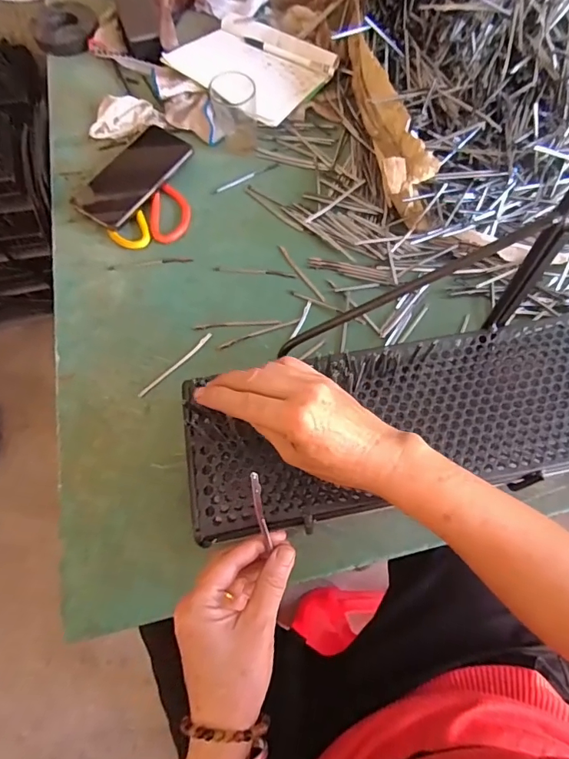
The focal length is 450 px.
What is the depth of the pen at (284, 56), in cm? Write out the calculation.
Edge pixels: (244, 40), (333, 72)
Physical size across the line of sight ≈ 14.0 cm
Size in pixels = √((333 − 244)² + (72 − 40)²) = 95 px
Depth = focal length × physical size / size in pixels = 450 × 14.0 / 95 = 66.3 cm
